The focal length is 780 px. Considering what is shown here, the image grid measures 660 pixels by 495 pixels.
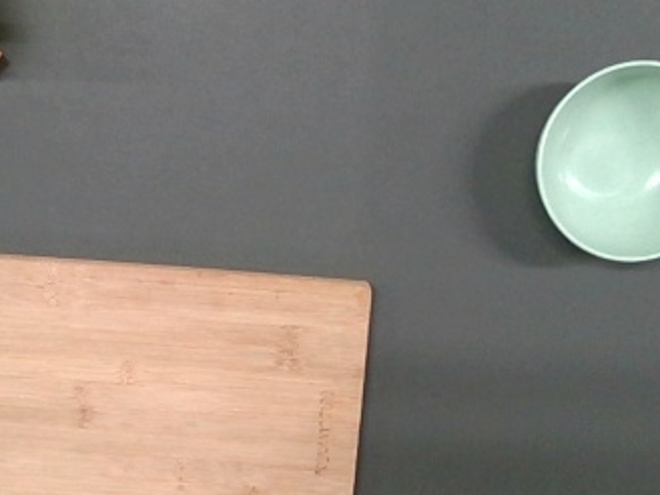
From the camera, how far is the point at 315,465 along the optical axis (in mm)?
600

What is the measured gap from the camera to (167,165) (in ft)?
1.89

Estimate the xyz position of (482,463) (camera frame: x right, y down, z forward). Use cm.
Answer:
(12.0, 17.2, 61.8)

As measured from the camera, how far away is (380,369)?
603mm

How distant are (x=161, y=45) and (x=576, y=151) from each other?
311 millimetres

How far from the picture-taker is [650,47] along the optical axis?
22.73 inches

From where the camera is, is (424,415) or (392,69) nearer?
(392,69)

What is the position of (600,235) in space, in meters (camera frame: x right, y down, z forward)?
(0.193, -0.008, 0.568)

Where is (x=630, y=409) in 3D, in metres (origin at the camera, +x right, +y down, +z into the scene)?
(0.235, 0.128, 0.617)

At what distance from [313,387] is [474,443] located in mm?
137

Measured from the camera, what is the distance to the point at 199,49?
1.850ft

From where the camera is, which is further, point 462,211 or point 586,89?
point 462,211

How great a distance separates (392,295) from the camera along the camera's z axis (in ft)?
1.95

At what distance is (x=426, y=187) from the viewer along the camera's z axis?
585 millimetres

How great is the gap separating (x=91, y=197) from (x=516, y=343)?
0.34 meters

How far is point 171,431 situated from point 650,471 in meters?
0.38

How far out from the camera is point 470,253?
59.4cm

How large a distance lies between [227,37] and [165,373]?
255 millimetres

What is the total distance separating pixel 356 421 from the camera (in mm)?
596
